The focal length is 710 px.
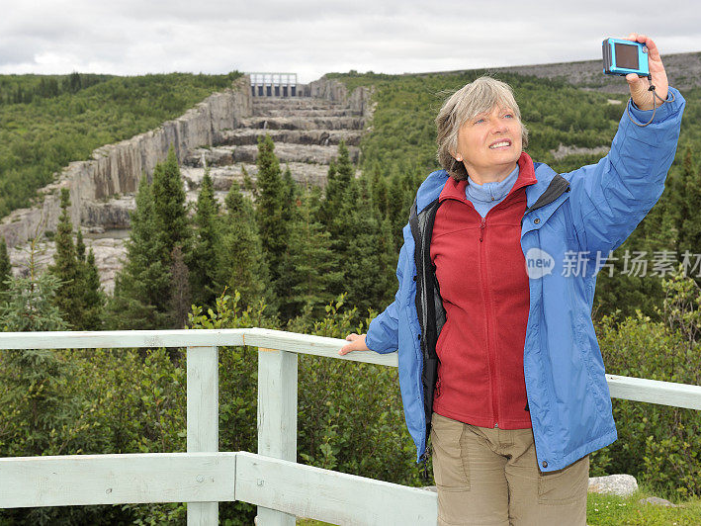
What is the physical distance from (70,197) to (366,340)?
80.4 meters

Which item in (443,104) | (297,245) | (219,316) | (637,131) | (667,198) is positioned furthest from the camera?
(667,198)

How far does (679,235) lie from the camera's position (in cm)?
4248

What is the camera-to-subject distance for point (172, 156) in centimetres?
4085

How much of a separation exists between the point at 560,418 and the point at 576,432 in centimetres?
7

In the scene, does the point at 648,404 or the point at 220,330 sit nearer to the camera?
the point at 220,330

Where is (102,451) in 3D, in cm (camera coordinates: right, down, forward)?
(-237, 180, 680)

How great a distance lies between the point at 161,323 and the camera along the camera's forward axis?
3560 centimetres

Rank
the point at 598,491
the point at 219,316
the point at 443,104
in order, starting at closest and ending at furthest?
the point at 443,104
the point at 598,491
the point at 219,316

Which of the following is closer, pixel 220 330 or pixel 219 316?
pixel 220 330

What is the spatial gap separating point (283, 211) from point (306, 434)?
35.1 metres

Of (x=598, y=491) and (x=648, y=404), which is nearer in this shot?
(x=598, y=491)

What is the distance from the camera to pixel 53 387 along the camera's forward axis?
6.33 meters

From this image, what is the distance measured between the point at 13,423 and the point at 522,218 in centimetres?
555

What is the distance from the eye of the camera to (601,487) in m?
5.39

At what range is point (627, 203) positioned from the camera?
2.03 metres

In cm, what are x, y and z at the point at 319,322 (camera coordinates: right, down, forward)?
(-32, 63, 748)

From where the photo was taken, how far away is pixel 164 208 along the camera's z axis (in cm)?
3954

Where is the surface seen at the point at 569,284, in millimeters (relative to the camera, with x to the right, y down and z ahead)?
(640, 62, 2076)

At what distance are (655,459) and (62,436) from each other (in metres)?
5.31

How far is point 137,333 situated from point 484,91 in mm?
1672

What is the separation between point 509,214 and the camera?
7.28 ft

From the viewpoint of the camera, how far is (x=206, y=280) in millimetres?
39670
